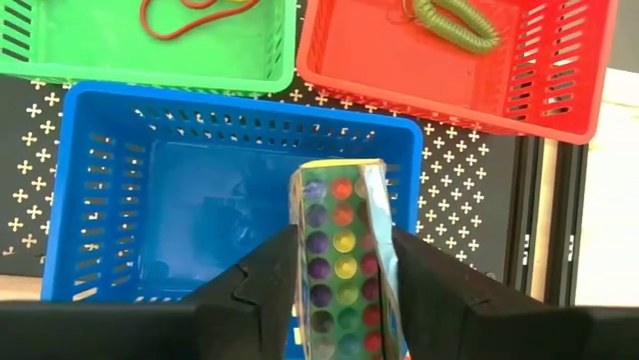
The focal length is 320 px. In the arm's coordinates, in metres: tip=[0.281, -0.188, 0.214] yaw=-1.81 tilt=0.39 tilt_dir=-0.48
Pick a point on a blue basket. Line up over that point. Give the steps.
Blue basket: pixel (178, 159)
Going straight down, the gripper lands at: (347, 236)
Error right in the picture ~ -0.083 m
Error up in the picture ~ 0.033 m
Picture right, in the arm's axes = (cos(yaw), sin(yaw)) = (cos(-1.81), sin(-1.81)) = (-0.237, -0.972)
Picture up, in the arm's axes = (-sin(yaw), cos(yaw)) = (0.972, -0.237)
Move = error right * picture right + error up * picture up = -0.083 * (-0.237, -0.972) + 0.033 * (0.972, -0.237) = (0.052, 0.073) m
Target = tip + move = (0.281, -0.188) + (0.052, 0.073) = (0.333, -0.115) m
Length of the move = sqrt(0.052**2 + 0.073**2) = 0.090 m
Lined up before moving (within 0.02 m)? 0.090 >= 0.02, so no
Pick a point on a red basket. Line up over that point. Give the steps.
Red basket: pixel (522, 90)
Going straight down, the gripper lands at: (347, 236)
Error right in the picture ~ 0.128 m
Error up in the picture ~ 0.079 m
Picture right, in the arm's axes = (cos(yaw), sin(yaw)) = (cos(-1.81), sin(-1.81)) = (-0.237, -0.972)
Picture up, in the arm's axes = (-sin(yaw), cos(yaw)) = (0.972, -0.237)
Move = error right * picture right + error up * picture up = 0.128 * (-0.237, -0.972) + 0.079 * (0.972, -0.237) = (0.046, -0.143) m
Target = tip + move = (0.281, -0.188) + (0.046, -0.143) = (0.327, -0.331) m
Length of the move = sqrt(0.046**2 + (-0.143)**2) = 0.150 m
Lined up before moving (within 0.02 m)? 0.150 >= 0.02, so no
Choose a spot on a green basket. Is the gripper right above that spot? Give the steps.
Green basket: pixel (74, 40)
Going straight down, the gripper lands at: (347, 236)
Error right in the picture ~ -0.142 m
Error up in the picture ~ 0.100 m
Picture right, in the arm's axes = (cos(yaw), sin(yaw)) = (cos(-1.81), sin(-1.81)) = (-0.237, -0.972)
Picture up, in the arm's axes = (-sin(yaw), cos(yaw)) = (0.972, -0.237)
Move = error right * picture right + error up * picture up = -0.142 * (-0.237, -0.972) + 0.100 * (0.972, -0.237) = (0.131, 0.114) m
Target = tip + move = (0.281, -0.188) + (0.131, 0.114) = (0.412, -0.074) m
Length of the move = sqrt(0.131**2 + 0.114**2) = 0.174 m
Lined up (within 0.02 m)? 0.174 >= 0.02, so no
